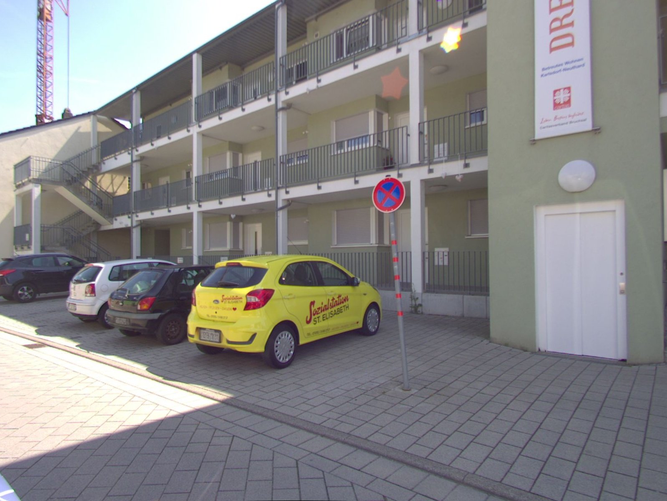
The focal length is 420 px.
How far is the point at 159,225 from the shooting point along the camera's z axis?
64.5 ft

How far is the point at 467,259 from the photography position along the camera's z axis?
11.7 m

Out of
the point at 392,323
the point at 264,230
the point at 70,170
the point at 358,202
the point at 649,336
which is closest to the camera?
the point at 649,336

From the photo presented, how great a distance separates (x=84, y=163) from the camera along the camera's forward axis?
22358mm

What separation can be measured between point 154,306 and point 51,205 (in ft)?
61.5

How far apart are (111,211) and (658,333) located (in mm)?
24925

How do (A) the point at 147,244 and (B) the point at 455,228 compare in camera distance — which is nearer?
(B) the point at 455,228

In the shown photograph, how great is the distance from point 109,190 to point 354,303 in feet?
71.0

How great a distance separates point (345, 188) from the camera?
11438 millimetres

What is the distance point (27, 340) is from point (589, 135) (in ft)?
35.2

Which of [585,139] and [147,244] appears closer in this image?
[585,139]

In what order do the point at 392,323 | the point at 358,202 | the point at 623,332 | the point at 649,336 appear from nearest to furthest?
the point at 649,336 → the point at 623,332 → the point at 392,323 → the point at 358,202

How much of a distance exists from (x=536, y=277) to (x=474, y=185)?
4.52 meters

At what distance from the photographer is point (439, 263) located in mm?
12231

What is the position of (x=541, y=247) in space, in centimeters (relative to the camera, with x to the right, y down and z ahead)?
(324, -4, 679)

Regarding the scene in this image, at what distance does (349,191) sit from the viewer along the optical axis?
11369mm

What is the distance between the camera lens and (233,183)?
1441 cm

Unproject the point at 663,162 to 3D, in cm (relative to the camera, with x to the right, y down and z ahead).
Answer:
(433, -113, 585)

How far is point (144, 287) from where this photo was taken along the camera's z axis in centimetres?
730

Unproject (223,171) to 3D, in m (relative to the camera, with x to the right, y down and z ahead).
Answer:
(-4.74, -3.32, 17.65)

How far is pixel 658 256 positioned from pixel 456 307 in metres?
4.23

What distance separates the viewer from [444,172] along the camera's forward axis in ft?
32.0
